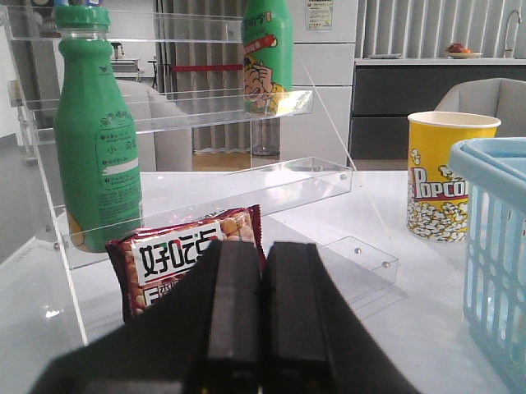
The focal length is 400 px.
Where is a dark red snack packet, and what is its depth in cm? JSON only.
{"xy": [152, 258], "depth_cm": 32.9}
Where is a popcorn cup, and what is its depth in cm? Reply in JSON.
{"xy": [437, 192], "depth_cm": 57.4}
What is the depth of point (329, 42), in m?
3.204
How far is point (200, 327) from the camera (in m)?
0.074
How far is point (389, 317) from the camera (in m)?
0.434
